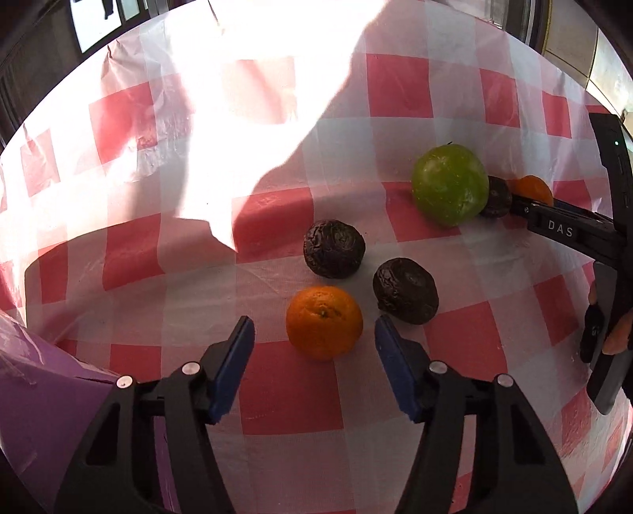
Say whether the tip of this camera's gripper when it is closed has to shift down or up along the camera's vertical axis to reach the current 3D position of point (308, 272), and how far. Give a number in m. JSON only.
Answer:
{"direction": "up", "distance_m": 0.027}

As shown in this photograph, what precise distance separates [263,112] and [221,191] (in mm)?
65

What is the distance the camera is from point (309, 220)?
0.542 feet

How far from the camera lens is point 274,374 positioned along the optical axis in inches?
4.86

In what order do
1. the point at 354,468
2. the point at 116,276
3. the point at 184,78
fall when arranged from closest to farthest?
the point at 354,468, the point at 184,78, the point at 116,276

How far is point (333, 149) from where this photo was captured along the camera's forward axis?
0.557 ft

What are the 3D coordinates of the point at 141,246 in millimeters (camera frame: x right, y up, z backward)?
(-123, 10, -142)

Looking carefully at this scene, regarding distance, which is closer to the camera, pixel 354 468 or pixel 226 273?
pixel 354 468

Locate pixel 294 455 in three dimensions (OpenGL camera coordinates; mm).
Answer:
(-11, -104, -99)

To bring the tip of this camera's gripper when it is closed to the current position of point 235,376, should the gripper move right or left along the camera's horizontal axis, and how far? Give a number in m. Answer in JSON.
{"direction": "left", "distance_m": 0.031}

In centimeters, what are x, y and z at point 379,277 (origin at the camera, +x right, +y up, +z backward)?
(3.4, -0.9, -12.4)

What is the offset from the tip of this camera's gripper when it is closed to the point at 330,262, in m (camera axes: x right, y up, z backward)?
(0.009, 0.034, -0.002)

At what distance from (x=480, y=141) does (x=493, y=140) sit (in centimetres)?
1.8

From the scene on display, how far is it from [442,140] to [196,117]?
196 mm

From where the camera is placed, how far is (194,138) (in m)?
0.147

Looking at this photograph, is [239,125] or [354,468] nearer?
[354,468]

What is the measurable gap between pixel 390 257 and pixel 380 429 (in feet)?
0.351

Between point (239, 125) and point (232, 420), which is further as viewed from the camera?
point (239, 125)

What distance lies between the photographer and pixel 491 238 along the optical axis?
0.161 meters

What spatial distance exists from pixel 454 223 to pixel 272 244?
5.01 inches

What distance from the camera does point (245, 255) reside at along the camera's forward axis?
161 millimetres

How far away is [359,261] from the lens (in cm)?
14.4

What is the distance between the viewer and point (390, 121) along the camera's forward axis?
16.4cm

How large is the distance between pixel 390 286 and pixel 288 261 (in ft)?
0.227

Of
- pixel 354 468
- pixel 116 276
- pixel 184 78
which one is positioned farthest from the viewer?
pixel 116 276

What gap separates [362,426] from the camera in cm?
10.7

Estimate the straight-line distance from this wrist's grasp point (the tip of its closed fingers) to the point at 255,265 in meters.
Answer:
0.058
